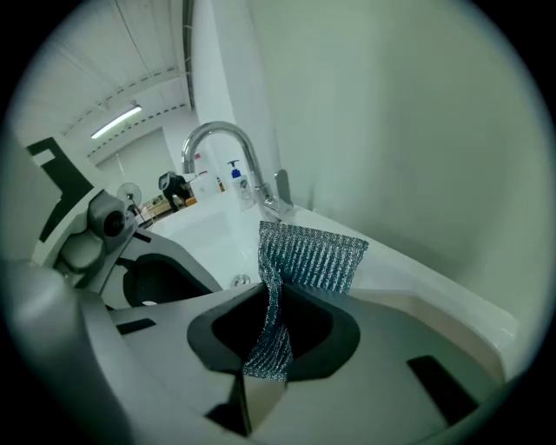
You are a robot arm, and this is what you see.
In the comparison between the spot at [359, 234] and the scrubber near [308, 258], the closer to the camera is the scrubber near [308, 258].
The spot at [359, 234] and the scrubber near [308, 258] sit about 140 mm from each other.
From the camera's viewpoint, the farther of the spot at [373, 195] and the spot at [246, 188] is the spot at [246, 188].
Of the spot at [283, 153] and the spot at [333, 148], the more remote from the camera is the spot at [283, 153].
The distance between the lens and the spot at [305, 116] is 303 mm.
Taking depth into account, the spot at [333, 148] and the spot at [373, 195] are 149 mm apart.
In this image, the depth of the spot at [317, 227] is roughly 250 mm.
